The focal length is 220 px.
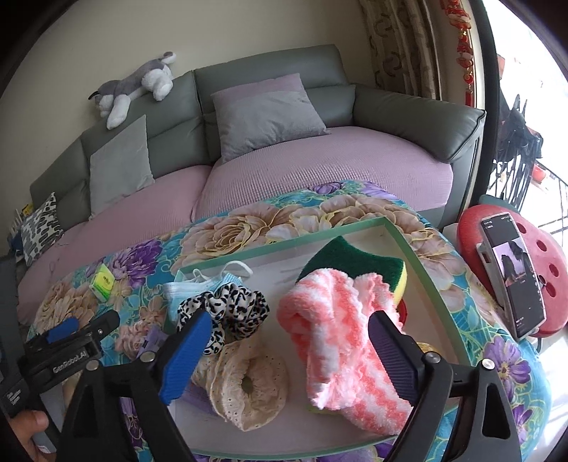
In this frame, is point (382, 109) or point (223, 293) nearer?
point (223, 293)

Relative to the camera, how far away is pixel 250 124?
2.286 ft

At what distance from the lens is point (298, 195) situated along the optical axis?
428 millimetres

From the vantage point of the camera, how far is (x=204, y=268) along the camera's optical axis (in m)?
0.282

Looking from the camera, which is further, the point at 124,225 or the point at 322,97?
the point at 322,97

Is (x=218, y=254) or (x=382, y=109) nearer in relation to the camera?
(x=218, y=254)

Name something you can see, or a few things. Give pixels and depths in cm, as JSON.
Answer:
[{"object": "tray", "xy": [431, 296], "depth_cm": 18.2}, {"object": "pink striped cloth", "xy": [340, 334], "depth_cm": 13.0}, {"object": "sofa", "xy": [269, 74], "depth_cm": 79.4}]

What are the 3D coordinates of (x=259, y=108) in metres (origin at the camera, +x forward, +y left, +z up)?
(0.696, 0.106, 0.537)

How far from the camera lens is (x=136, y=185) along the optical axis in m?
0.728

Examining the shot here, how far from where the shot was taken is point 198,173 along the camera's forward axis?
79.8 cm

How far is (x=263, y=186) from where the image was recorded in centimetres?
50.5

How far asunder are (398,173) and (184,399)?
64.7 centimetres

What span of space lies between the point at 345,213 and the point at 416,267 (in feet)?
0.548

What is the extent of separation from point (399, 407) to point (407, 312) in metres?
0.107

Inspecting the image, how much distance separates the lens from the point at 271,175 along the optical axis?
1.766ft

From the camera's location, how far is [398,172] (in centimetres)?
51.1

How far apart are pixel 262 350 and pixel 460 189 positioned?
2.784ft

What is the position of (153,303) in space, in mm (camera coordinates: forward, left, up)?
(287, 208, -81)
